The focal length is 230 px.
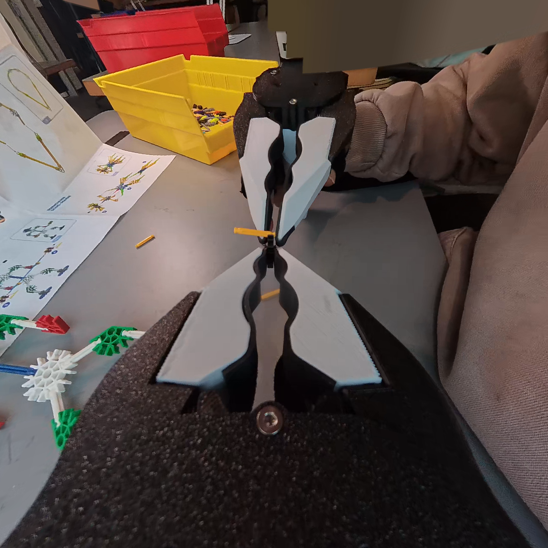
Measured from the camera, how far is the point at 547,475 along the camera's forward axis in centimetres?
10.9

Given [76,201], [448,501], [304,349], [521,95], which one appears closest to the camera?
[448,501]

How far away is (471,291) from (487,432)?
0.300 ft

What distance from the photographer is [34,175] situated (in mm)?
351

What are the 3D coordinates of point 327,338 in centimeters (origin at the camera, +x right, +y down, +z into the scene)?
(1.8, 2.2, 7.7)

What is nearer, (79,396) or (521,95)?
(79,396)

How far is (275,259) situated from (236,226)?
0.185 m

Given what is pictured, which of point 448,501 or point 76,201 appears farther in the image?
point 76,201

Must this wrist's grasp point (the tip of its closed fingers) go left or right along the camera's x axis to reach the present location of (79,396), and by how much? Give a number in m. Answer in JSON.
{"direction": "left", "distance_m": 0.155}

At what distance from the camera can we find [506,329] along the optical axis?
0.457 feet

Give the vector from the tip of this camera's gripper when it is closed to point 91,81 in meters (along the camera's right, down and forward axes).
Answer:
(-0.474, -0.487, 0.445)

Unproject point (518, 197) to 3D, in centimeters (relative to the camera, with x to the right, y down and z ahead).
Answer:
(18.7, -5.8, 17.6)

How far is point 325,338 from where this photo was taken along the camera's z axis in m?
0.077

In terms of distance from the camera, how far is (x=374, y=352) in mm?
72

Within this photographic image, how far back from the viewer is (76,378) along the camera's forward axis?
0.631ft

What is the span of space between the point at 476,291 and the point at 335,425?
0.595 ft

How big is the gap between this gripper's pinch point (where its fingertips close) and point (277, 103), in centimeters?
11.9

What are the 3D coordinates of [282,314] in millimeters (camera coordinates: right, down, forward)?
(8, 38, 214)

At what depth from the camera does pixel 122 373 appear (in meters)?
0.066

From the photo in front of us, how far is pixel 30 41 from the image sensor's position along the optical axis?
3181mm

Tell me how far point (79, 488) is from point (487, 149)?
0.407 m

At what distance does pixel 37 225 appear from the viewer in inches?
13.02

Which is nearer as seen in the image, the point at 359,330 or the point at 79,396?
the point at 359,330

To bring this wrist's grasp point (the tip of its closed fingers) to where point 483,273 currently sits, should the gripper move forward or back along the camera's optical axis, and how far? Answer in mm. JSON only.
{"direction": "forward", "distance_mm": 20}

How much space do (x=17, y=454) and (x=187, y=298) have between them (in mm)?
199

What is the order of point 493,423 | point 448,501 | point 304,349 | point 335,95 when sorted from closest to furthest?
point 448,501, point 304,349, point 493,423, point 335,95

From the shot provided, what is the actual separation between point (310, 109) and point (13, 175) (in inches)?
17.09
